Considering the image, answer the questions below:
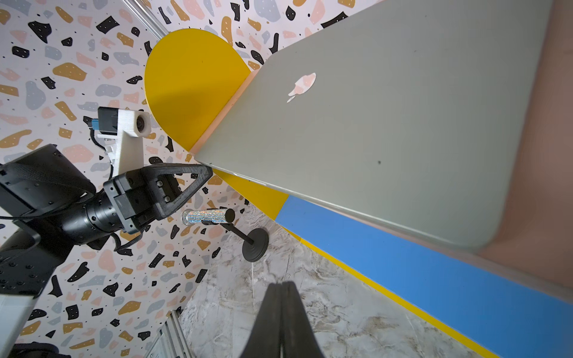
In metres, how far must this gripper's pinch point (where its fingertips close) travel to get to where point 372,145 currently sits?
0.089

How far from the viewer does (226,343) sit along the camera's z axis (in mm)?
578

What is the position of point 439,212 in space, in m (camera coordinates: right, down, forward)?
(0.063, 0.013, 0.081)

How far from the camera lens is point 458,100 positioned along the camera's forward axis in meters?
0.101

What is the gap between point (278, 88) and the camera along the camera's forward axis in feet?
0.796

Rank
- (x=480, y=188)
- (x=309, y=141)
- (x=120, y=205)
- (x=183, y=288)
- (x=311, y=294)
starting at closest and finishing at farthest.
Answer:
1. (x=480, y=188)
2. (x=309, y=141)
3. (x=120, y=205)
4. (x=311, y=294)
5. (x=183, y=288)

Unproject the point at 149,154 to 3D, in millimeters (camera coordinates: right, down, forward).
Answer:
(-454, -72, 687)

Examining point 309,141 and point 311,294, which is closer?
point 309,141

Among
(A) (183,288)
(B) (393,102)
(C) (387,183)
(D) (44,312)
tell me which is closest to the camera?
(C) (387,183)

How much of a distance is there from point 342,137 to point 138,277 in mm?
868

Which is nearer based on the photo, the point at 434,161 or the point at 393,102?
the point at 434,161

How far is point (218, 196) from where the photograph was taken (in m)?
0.856

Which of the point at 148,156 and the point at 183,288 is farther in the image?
the point at 183,288

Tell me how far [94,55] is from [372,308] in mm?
937

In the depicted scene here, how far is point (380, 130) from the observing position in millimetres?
120

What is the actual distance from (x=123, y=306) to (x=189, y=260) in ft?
0.769

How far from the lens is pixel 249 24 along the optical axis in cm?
45.7

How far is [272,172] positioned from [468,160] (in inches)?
4.51

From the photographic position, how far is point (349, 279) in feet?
1.571

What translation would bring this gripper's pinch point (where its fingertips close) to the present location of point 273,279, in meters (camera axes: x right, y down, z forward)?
(-0.028, 0.234, 0.506)

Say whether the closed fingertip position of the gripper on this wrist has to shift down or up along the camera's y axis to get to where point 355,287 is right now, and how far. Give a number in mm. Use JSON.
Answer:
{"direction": "down", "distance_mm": 185}

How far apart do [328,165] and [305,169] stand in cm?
1.7

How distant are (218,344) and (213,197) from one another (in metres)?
0.468

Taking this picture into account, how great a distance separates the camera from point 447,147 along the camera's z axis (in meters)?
0.092

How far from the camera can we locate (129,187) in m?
0.224

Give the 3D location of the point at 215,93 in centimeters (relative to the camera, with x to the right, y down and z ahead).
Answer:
(-12.7, -14.7, 37.7)

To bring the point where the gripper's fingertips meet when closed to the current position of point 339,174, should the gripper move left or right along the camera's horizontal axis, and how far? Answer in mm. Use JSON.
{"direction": "right", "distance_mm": 34}
